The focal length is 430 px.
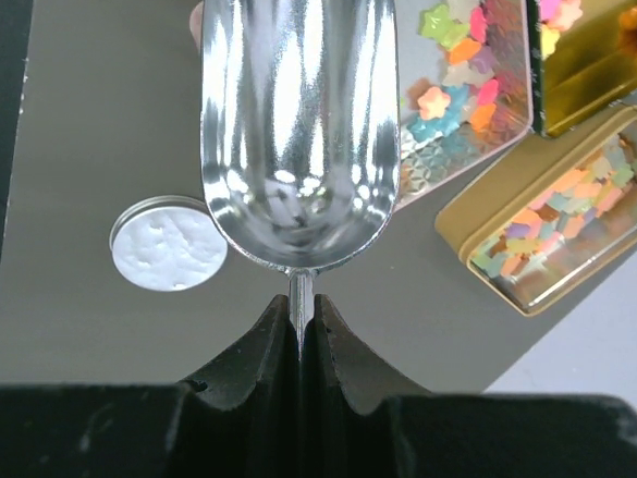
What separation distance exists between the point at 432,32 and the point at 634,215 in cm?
34.0

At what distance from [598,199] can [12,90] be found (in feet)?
1.73

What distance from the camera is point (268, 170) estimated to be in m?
0.12

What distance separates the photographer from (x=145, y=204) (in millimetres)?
302

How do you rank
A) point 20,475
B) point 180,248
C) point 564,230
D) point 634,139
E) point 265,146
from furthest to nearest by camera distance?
point 564,230, point 634,139, point 180,248, point 265,146, point 20,475

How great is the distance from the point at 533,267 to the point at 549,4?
1.037 ft

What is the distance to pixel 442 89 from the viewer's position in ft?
1.03

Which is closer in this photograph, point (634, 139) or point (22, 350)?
point (22, 350)

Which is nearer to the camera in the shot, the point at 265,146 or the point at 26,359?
the point at 265,146

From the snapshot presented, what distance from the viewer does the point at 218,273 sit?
0.37 meters

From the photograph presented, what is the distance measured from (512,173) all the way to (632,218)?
19.5 cm

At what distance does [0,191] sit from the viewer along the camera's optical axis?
271mm

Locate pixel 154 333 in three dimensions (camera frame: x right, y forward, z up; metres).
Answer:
(-0.152, 0.391, -0.088)

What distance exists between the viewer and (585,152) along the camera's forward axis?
1.111 ft

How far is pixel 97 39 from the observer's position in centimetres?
23.1

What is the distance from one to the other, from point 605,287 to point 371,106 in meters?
0.65

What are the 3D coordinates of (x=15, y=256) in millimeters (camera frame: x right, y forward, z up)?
(-216, 298, -12)

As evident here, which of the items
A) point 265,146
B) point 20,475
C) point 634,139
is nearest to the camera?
point 20,475

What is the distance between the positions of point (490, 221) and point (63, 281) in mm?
351

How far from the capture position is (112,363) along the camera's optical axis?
399 millimetres

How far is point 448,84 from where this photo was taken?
31.1 centimetres

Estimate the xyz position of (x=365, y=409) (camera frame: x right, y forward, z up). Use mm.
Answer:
(4, 33, -13)

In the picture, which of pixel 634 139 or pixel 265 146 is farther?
pixel 634 139
